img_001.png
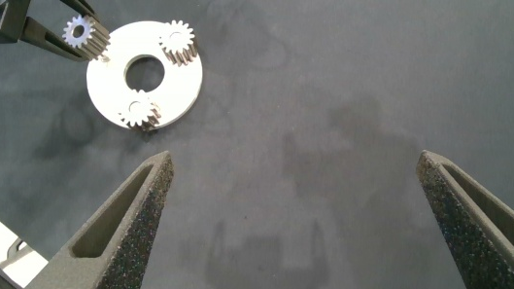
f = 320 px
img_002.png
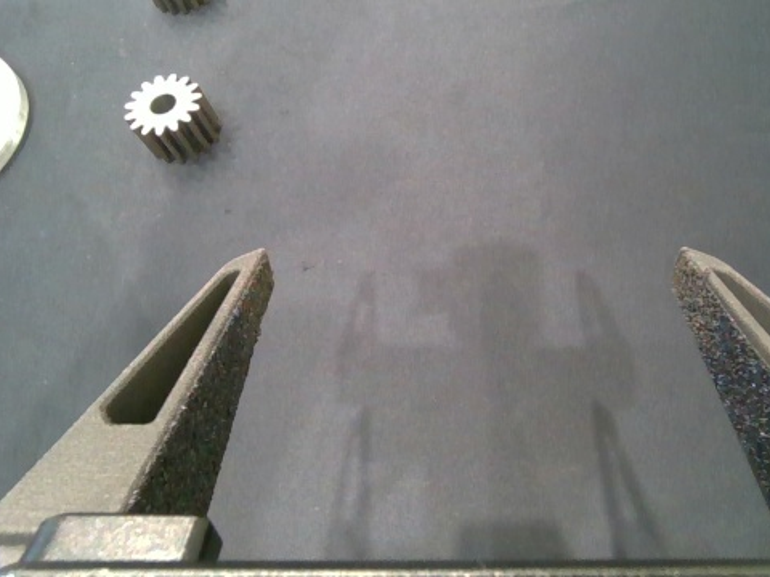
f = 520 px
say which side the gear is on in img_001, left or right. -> left
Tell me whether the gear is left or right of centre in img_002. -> left
